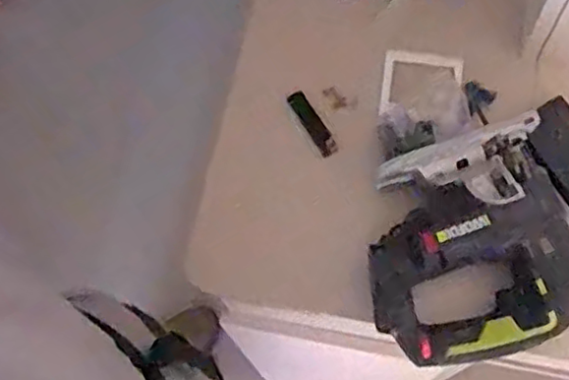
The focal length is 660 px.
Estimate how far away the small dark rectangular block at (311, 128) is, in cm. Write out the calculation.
Opposite edges: (291, 93), (332, 153)
Real span ≈ 7.8 cm
Span in pixels = √((332 − 291)² + (153 − 93)²) = 73 px
Distance from the camera = focal length × real span / span in pixels = 660 × 7.8 / 73 = 70.5 cm
